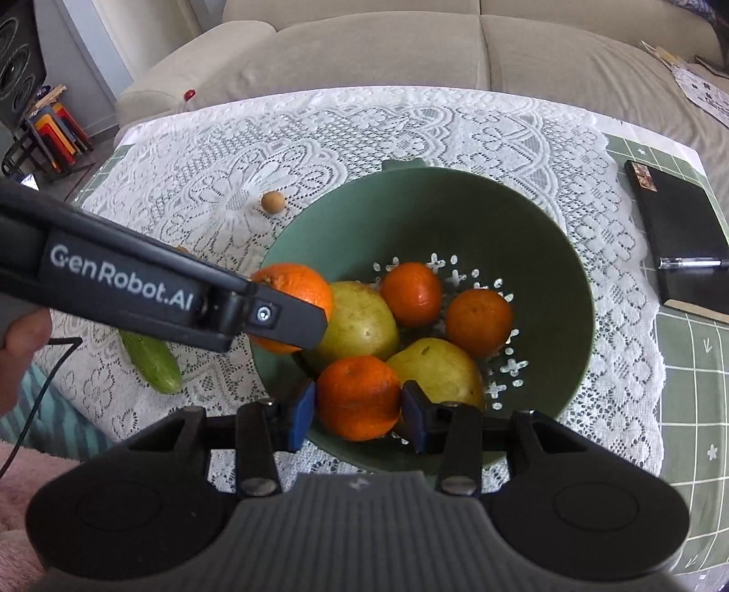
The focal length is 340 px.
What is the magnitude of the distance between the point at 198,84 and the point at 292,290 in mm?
950

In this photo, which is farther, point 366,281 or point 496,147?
point 496,147

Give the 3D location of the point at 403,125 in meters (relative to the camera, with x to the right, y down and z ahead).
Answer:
(0.058, -0.236, 0.397)

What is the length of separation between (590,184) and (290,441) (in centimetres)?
39.0

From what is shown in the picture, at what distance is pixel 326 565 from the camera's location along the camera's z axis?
3.7 centimetres

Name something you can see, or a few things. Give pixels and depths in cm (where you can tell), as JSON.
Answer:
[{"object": "green colander", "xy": [561, 255], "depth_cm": 18.2}, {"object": "black notebook", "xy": [679, 237]}]

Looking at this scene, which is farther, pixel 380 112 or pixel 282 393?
pixel 380 112

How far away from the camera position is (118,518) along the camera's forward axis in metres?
0.039

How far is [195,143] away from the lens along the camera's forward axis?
0.493 m

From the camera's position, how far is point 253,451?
2.70 inches

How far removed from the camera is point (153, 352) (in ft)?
0.829

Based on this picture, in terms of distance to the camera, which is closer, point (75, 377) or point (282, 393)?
point (282, 393)

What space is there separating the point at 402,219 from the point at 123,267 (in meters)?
0.222

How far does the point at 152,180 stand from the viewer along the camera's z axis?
1.528 feet

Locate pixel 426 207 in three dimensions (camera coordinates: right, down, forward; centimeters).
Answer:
(5.0, -7.4, 24.3)

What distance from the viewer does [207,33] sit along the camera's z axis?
2.771 feet

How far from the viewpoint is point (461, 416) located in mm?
91

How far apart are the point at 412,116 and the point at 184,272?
43.7 cm
